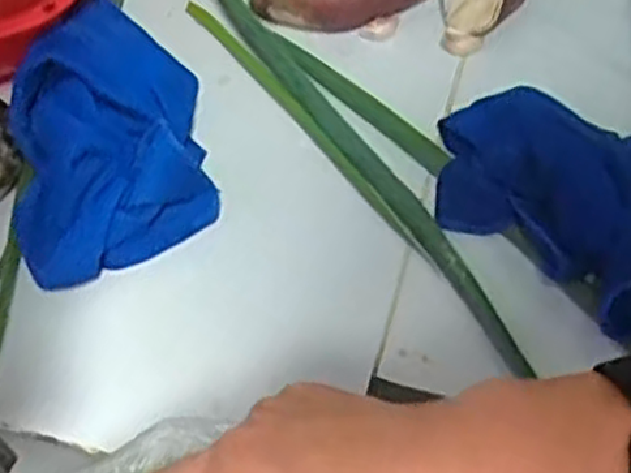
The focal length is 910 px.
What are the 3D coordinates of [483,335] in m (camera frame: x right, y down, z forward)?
(0.101, 0.059, 0.542)

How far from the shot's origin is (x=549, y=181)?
0.56 meters

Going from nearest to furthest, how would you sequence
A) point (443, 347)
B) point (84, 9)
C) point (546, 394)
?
point (546, 394), point (443, 347), point (84, 9)

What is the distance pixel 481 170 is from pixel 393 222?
0.218ft

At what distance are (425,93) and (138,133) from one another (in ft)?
0.66

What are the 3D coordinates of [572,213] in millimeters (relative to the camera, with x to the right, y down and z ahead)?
(157, -14, 550)

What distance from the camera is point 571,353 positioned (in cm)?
54.0

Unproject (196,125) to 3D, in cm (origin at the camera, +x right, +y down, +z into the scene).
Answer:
(-8.3, -7.7, 63.5)

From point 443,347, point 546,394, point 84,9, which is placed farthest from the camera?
point 84,9

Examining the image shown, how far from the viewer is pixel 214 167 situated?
62.2cm

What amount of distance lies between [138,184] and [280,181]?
0.327ft

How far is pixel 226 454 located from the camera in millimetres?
296

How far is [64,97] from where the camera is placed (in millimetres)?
568

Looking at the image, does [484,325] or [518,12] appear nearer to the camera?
[484,325]

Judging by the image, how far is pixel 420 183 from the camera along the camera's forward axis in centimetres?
60.4

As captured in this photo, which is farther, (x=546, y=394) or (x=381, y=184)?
(x=381, y=184)

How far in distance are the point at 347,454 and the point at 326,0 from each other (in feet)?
1.43

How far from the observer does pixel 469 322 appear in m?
0.55

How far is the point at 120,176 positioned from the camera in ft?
1.85

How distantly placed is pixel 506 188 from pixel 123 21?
0.926ft

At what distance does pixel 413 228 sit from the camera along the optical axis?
1.919 feet

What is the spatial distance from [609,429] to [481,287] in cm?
28.3

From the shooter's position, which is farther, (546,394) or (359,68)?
(359,68)
